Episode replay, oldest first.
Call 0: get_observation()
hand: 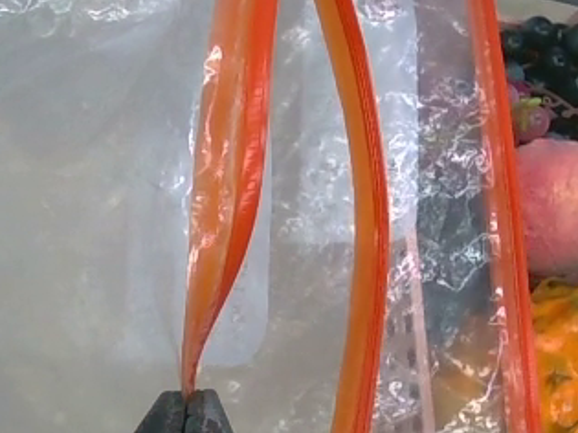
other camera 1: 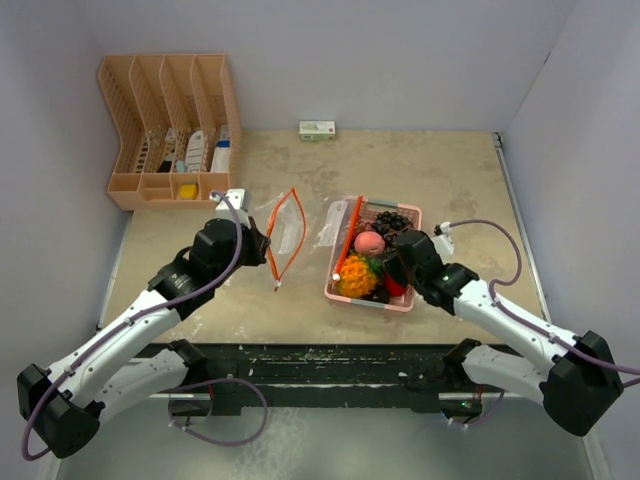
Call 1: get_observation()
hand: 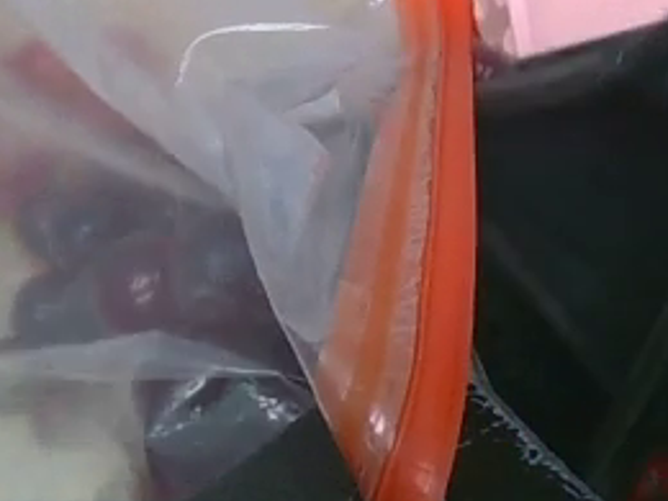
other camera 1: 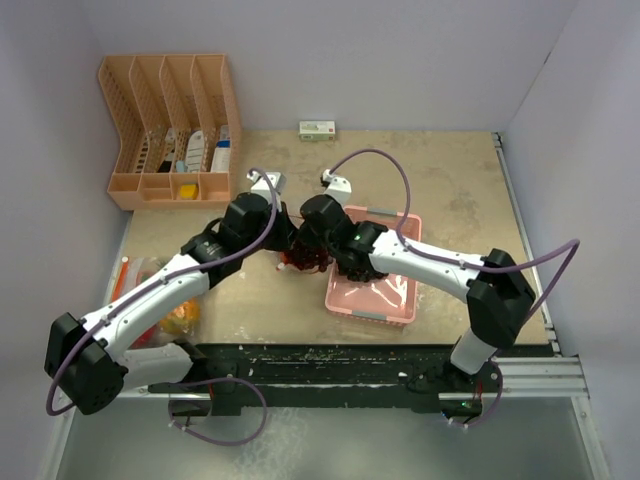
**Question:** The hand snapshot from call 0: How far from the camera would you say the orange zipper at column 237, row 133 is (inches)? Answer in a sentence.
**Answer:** That's 5.4 inches.

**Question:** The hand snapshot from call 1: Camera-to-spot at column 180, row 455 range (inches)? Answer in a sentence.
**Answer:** It's 12.2 inches away.

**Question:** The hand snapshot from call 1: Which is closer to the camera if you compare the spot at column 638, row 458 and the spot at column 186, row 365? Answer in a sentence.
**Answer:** The spot at column 638, row 458 sits closer.

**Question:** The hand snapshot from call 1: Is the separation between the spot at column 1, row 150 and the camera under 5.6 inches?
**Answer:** nope

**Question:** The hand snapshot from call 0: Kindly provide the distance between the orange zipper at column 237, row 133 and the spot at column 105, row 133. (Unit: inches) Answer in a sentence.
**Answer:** I'd say 8.9 inches.

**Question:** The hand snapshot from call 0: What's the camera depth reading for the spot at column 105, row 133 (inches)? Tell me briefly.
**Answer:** About 13.6 inches from the camera.

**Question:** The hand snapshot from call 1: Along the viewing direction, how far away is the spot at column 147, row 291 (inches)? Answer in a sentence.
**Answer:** Its depth is about 11.9 inches.

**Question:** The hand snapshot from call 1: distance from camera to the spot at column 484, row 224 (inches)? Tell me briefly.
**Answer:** 5.7 inches from the camera.

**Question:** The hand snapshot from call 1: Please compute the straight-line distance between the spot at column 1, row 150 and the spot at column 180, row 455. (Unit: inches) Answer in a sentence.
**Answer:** It's about 4.1 inches.

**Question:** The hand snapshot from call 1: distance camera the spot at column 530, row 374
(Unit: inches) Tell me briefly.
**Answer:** 5.7 inches, roughly.

